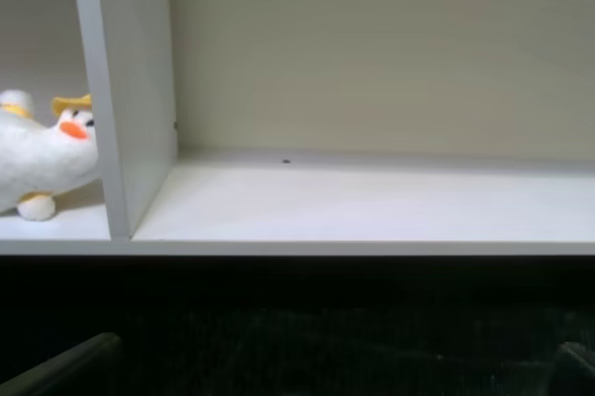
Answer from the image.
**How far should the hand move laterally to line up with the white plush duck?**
Left: 226 mm

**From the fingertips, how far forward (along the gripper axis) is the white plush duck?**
194 mm

